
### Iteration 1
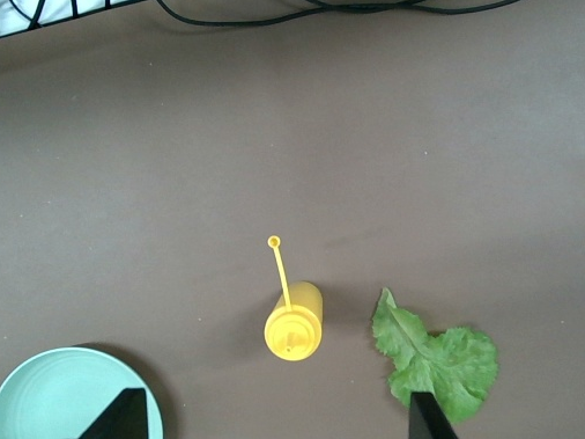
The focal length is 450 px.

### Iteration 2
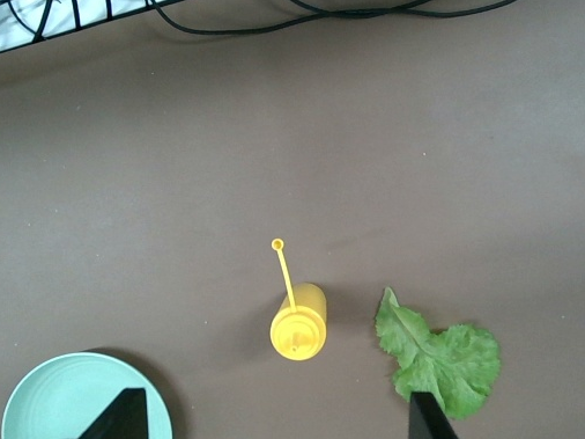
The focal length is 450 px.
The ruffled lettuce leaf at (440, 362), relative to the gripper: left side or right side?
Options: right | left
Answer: right
